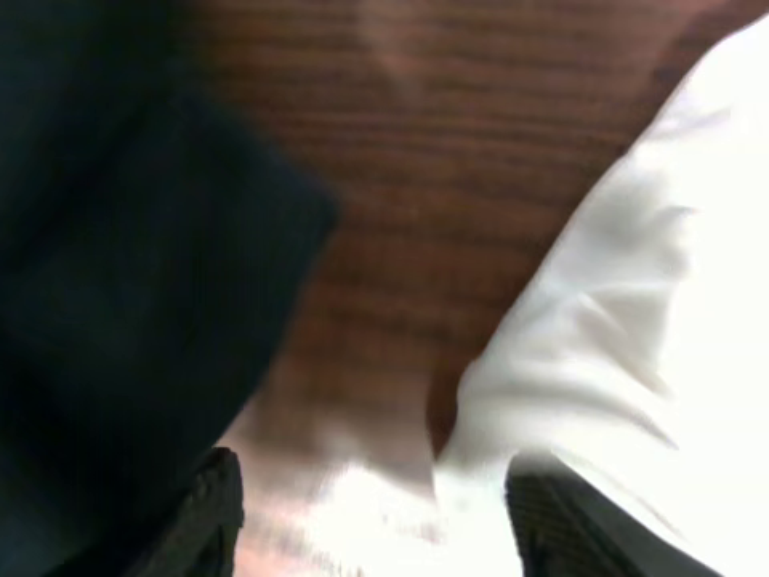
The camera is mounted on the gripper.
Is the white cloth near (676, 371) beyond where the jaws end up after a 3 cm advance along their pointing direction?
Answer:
no
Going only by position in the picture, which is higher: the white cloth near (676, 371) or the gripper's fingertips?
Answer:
the white cloth near (676, 371)
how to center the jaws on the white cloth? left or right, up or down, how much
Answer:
right: 6.2 cm and up: 1.1 cm
